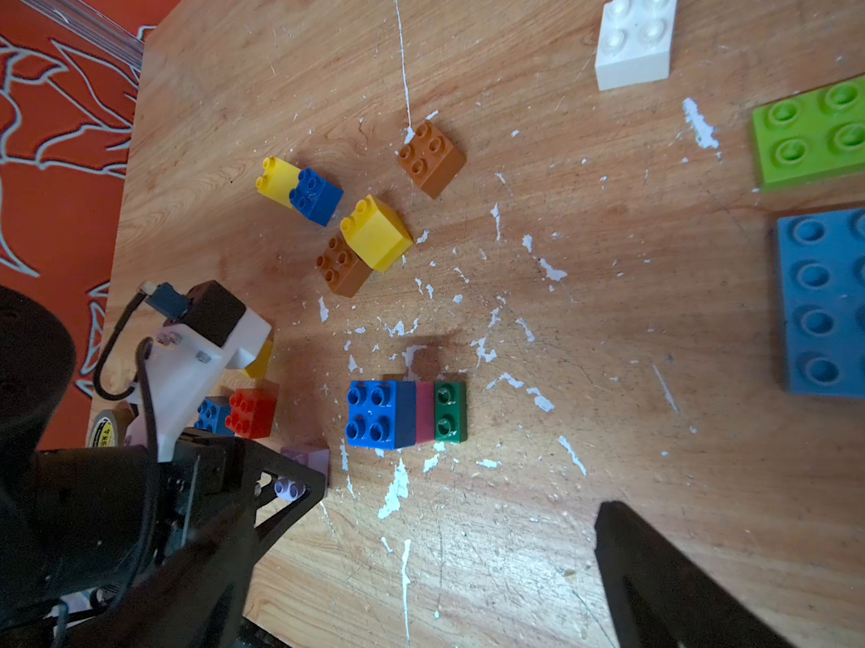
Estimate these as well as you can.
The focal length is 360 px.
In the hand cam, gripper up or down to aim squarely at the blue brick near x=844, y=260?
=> Aiming the end effector at the blue brick near x=844, y=260 requires, in the camera image, a move up.
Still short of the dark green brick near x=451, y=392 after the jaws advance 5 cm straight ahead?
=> yep
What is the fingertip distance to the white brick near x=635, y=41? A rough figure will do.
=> Measured from the fingertips, the white brick near x=635, y=41 is 21 cm away.
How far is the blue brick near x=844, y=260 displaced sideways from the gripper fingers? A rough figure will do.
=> Laterally, the blue brick near x=844, y=260 lies away from the gripper tips by 15 cm right.
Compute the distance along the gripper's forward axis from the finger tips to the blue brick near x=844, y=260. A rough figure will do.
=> The approach-axis offset between the TCP and the blue brick near x=844, y=260 is 7 cm.
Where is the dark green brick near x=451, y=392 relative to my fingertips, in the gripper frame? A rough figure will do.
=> Using the gripper's own axes, the move from the fingertips to the dark green brick near x=451, y=392 is 1 cm right, 4 cm down and 11 cm forward.
